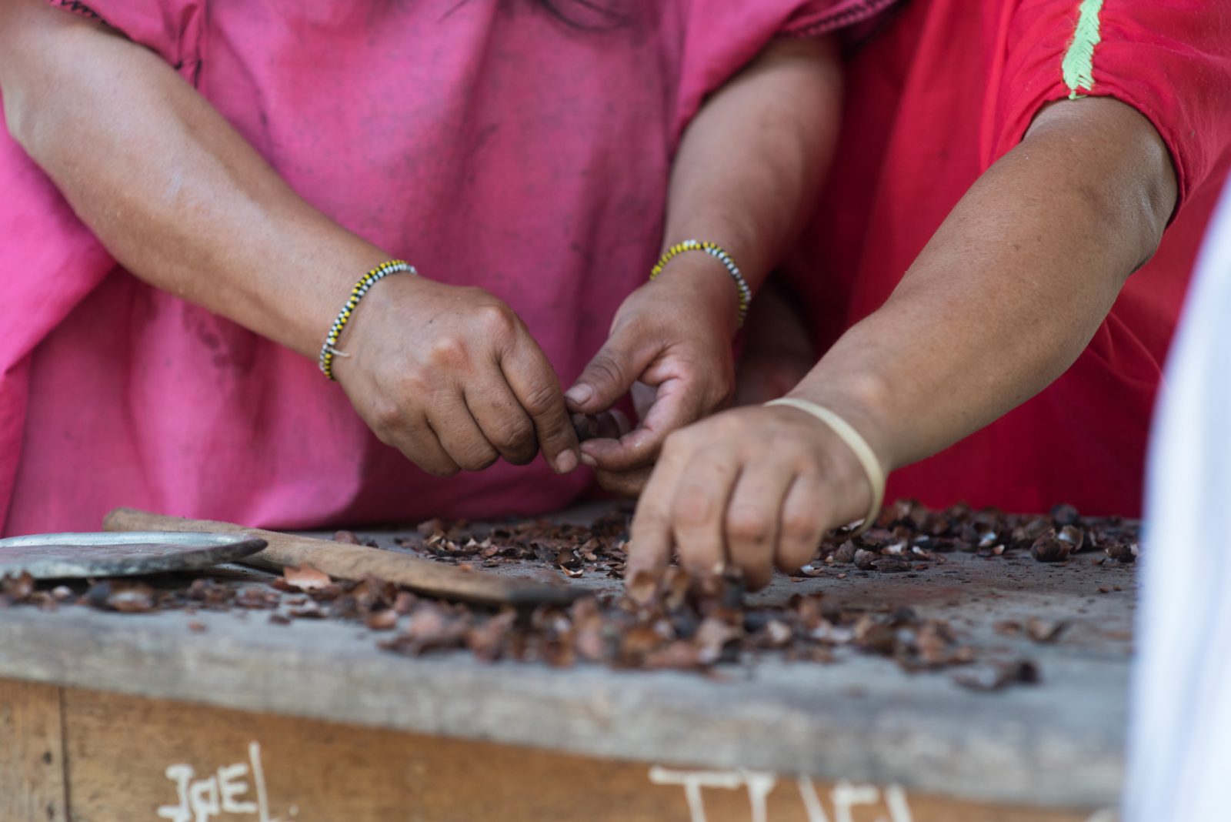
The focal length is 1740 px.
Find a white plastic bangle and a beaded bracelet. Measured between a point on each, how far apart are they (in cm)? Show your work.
White plastic bangle: at (855, 447), depth: about 64.7 cm
Beaded bracelet: at (350, 310), depth: about 86.9 cm
Offset in the image plane: about 23.0 cm
Depth offset = 86.9 - 64.7 = 22.2 cm
Straight-line distance = sqrt(offset in the image plane^2 + depth offset^2) = sqrt(23.0^2 + 22.2^2) = 32.0 cm
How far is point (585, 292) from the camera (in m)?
1.094
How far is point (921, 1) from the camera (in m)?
1.062
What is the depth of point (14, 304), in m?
0.946
